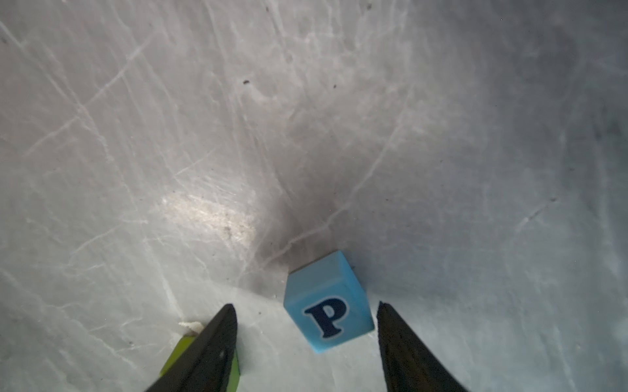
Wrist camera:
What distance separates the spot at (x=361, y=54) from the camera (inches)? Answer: 3.2 in
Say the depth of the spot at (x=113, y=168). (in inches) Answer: 3.7 in
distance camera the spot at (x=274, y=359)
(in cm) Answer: 12.1 cm
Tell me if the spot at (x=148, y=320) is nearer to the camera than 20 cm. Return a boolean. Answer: true
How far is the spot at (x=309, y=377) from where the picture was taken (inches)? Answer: 4.9 in
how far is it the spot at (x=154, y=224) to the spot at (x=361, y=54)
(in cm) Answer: 11.1 cm
